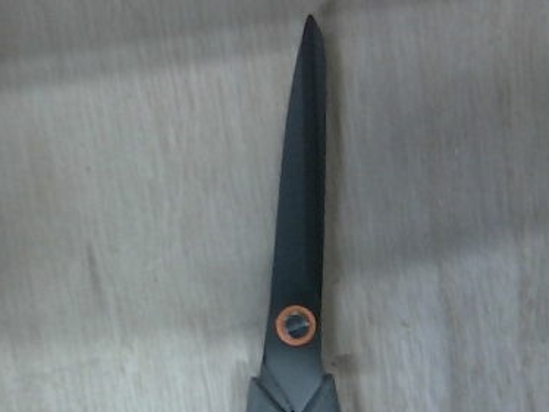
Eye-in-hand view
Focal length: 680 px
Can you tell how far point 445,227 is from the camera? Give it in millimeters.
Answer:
192
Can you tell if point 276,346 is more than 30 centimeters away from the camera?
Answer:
no
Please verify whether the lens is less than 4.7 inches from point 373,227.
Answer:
no
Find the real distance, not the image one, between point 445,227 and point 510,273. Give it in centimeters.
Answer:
2.2
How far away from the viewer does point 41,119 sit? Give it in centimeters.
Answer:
17.9
